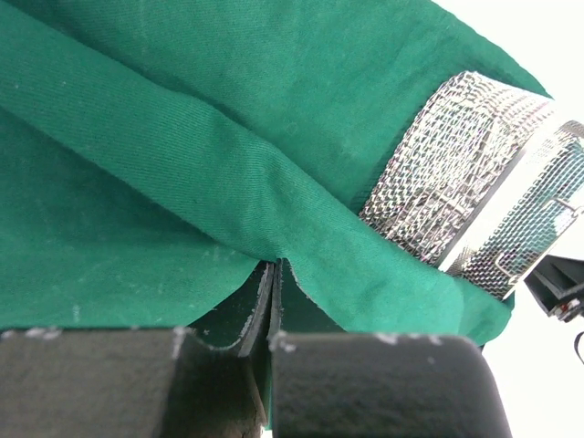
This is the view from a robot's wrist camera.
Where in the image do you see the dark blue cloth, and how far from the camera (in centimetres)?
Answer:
I can't answer that: there isn't a dark blue cloth in the photo.
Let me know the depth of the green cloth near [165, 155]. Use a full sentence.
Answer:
In camera coordinates, the green cloth near [165, 155] has a depth of 11.8 cm.
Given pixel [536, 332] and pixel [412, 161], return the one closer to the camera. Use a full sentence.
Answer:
Looking at pixel [536, 332] and pixel [412, 161], the camera sits closer to pixel [412, 161].
